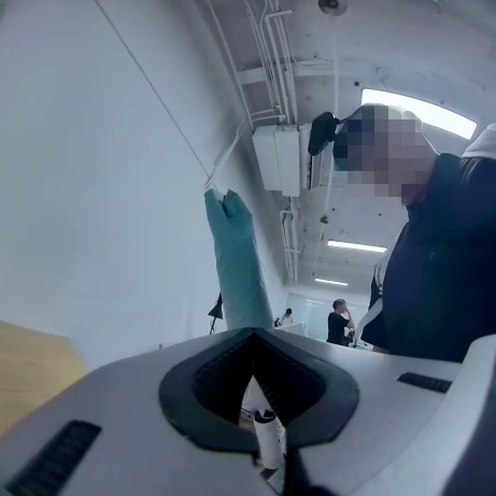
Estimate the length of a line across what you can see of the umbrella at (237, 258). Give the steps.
Actual size ≈ 5.8 cm
Edges: (216, 262), (258, 255)
Apparent size = √((258 − 216)² + (262 − 255)²) = 43 px
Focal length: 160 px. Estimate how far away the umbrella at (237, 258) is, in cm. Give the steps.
Depth = focal length × actual size / apparent size = 160 × 5.8 / 43 = 21.6 cm
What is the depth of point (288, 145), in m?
1.573
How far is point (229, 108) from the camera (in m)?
1.404
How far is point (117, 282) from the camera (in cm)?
72.9
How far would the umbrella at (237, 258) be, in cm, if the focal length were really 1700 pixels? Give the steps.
Depth = focal length × actual size / apparent size = 1700 × 5.8 / 43 = 229.3 cm
